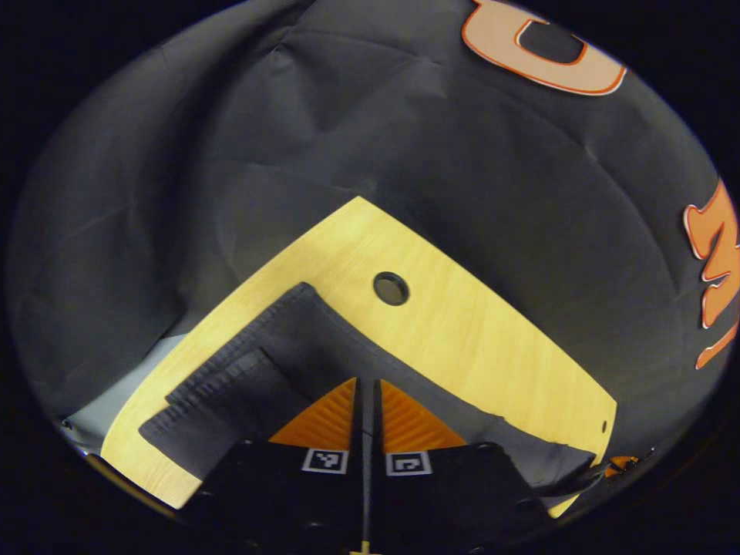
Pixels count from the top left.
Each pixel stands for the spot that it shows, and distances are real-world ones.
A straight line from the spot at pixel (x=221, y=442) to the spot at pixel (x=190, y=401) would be 2 in long.
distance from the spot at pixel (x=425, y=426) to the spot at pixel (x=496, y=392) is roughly 12 in
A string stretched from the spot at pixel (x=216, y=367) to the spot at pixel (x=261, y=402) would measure 2 in.
